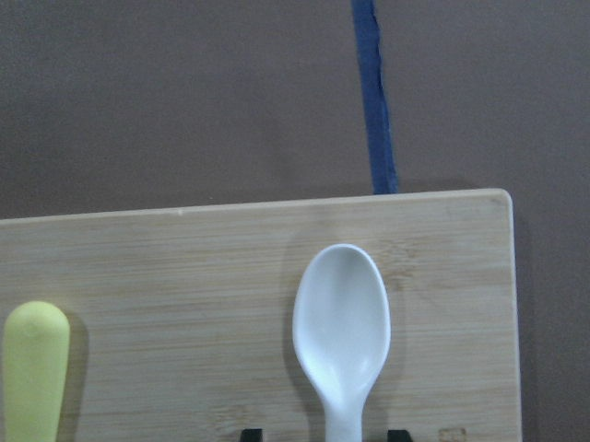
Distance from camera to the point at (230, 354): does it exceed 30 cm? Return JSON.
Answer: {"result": false}
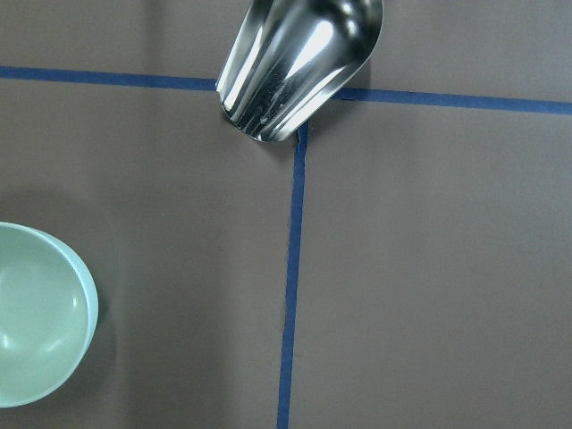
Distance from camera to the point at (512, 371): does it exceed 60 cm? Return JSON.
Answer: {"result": false}
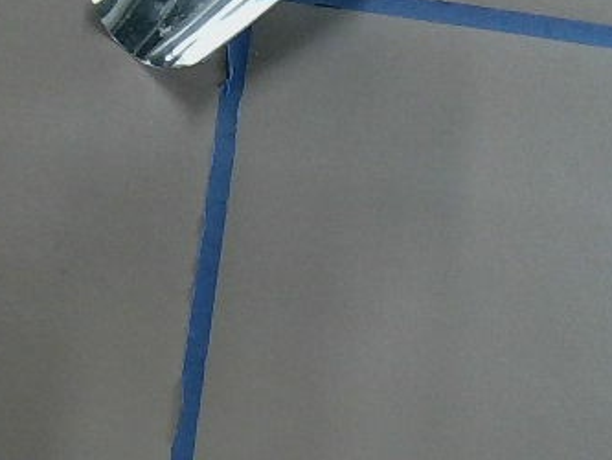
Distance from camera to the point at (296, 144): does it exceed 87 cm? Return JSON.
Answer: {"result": false}
